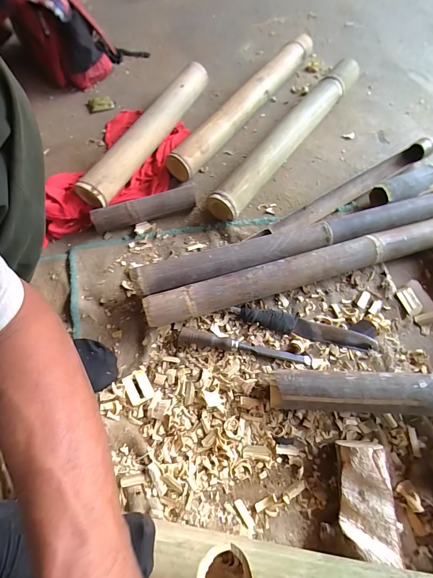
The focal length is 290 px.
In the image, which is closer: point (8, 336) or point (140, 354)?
point (8, 336)

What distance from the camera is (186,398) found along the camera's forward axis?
0.501 metres

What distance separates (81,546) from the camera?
0.168 m

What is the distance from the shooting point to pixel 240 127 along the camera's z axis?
731mm

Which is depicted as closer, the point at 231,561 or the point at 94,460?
the point at 94,460

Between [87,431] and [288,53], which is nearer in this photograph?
[87,431]

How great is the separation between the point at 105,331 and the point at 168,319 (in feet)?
0.452

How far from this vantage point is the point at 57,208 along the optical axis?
603mm

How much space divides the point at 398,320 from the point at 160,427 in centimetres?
48.3

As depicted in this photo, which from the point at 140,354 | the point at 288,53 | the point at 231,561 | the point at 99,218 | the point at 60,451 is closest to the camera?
the point at 60,451

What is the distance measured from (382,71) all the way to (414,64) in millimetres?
143

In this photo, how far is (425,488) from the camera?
1.413ft

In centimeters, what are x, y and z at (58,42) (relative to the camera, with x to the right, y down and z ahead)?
(-39.2, -61.0, 70.9)

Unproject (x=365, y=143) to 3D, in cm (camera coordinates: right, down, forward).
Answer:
(38.5, -37.7, 73.9)

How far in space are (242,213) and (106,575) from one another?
0.611 metres

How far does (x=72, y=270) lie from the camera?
0.597 m

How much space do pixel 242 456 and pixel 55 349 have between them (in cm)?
36.8

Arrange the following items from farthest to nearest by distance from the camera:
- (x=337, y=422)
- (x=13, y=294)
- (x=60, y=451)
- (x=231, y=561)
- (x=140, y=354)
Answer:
(x=140, y=354)
(x=337, y=422)
(x=231, y=561)
(x=13, y=294)
(x=60, y=451)

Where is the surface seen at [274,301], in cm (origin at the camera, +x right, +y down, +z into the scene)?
(11.6, 2.5, 57.4)

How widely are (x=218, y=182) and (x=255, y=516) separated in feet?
2.175

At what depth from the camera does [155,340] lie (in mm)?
539

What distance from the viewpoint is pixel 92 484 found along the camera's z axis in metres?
0.192

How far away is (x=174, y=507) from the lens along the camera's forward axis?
1.409 feet
